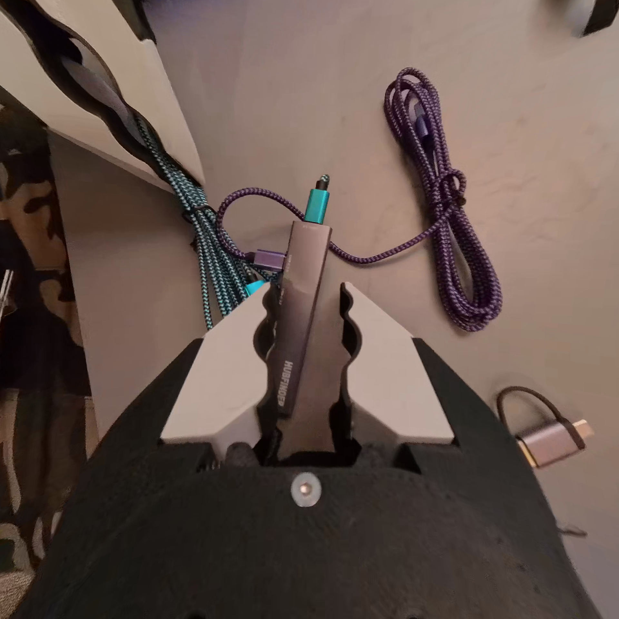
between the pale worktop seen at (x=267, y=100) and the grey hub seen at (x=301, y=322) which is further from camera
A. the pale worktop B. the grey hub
A
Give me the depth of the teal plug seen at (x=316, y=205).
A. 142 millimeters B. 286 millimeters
A
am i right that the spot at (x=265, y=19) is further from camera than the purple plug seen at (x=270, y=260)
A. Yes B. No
A
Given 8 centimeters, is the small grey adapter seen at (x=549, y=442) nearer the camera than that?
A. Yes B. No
B
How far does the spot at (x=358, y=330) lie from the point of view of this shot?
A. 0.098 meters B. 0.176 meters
A
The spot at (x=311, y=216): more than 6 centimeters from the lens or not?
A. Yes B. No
A
